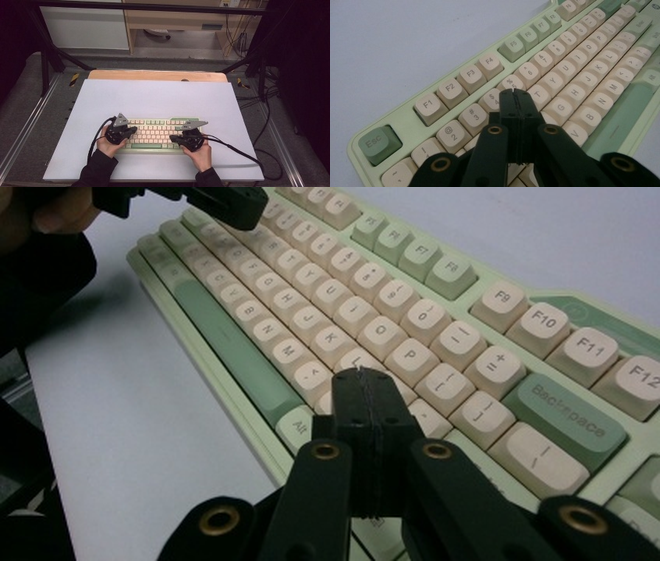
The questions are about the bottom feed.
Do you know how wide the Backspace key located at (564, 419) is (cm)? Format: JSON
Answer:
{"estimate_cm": 1.8}
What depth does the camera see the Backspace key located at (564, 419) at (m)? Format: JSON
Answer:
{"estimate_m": 0.118}
